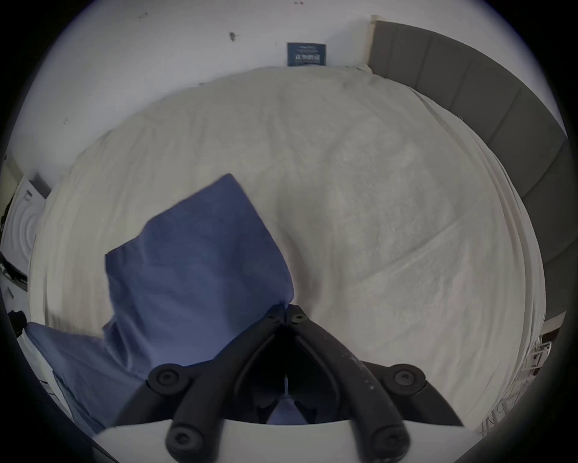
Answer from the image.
distant one of the spot at x=258, y=336, the spot at x=365, y=163: spot at x=365, y=163
measured depth of the spot at x=239, y=184 (mm): 159
the spot at x=247, y=338 camera depth (mm): 68
